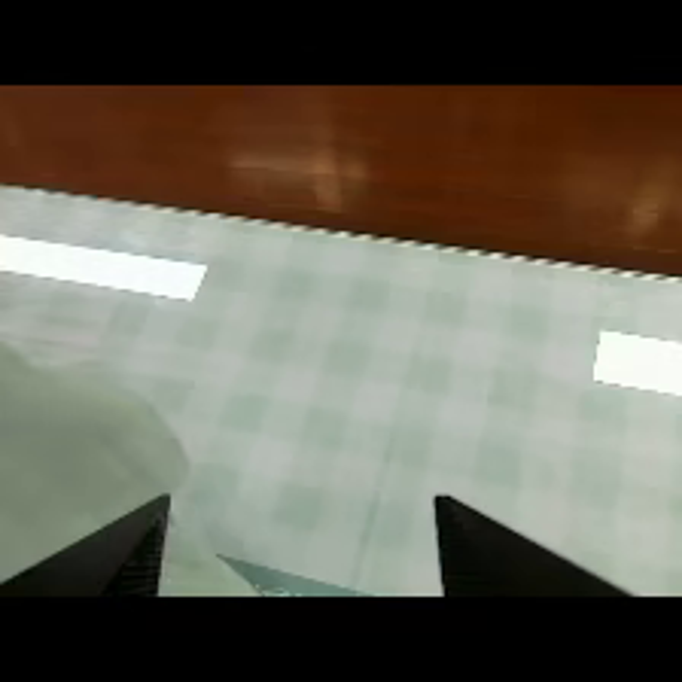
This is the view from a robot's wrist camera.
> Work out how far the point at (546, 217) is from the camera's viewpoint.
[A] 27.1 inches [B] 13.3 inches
A
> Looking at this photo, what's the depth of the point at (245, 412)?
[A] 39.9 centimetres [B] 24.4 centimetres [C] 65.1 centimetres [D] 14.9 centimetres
C
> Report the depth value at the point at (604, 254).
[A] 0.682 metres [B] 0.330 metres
A
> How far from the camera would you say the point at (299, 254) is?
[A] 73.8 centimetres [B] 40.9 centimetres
A
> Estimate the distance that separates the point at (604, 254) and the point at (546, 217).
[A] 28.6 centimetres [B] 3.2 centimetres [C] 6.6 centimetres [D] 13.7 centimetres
C
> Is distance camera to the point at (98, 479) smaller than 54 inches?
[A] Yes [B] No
A
